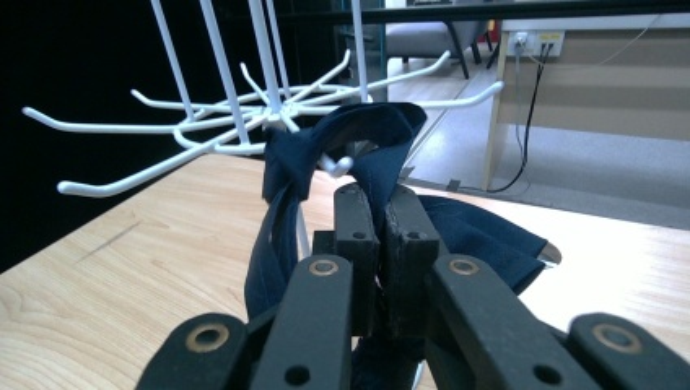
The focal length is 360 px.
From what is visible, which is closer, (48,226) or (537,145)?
(48,226)

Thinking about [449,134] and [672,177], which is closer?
[672,177]

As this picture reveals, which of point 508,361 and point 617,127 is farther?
point 617,127

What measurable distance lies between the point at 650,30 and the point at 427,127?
124.3cm

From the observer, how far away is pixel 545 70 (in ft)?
3.987

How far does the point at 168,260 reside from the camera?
40.5 cm

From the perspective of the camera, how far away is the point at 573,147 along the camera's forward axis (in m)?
1.818

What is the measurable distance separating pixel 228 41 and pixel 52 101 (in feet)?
2.031

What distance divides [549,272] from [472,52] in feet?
11.216

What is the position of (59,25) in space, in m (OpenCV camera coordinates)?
(-0.725, -0.432, 0.894)

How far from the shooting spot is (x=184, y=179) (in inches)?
22.51

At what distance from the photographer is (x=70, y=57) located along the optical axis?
92.8 cm

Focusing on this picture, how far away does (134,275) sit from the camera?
0.390m

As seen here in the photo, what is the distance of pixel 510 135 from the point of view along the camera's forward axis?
187.2cm

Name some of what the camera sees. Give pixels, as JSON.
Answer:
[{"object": "dark blue bow tie", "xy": [358, 135]}, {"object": "rack", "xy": [244, 122]}]

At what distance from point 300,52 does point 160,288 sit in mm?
1132

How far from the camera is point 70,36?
3.017 feet

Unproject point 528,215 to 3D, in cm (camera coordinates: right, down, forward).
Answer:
(21.3, 2.4, 40.9)
